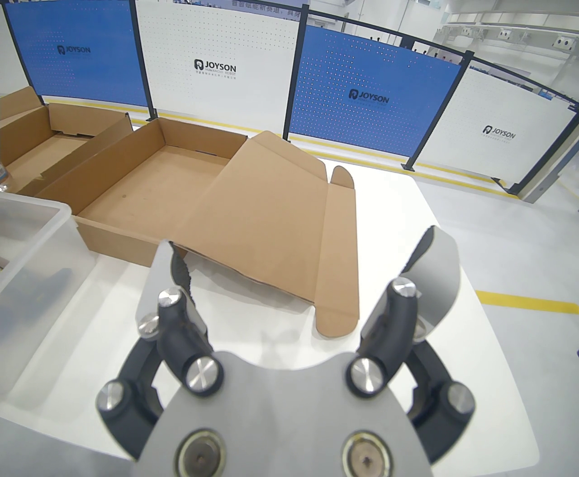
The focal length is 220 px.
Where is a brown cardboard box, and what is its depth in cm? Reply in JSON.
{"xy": [256, 206], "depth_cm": 34.8}
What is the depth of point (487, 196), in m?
2.305
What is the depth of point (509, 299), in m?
1.353
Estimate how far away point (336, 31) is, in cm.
173.9
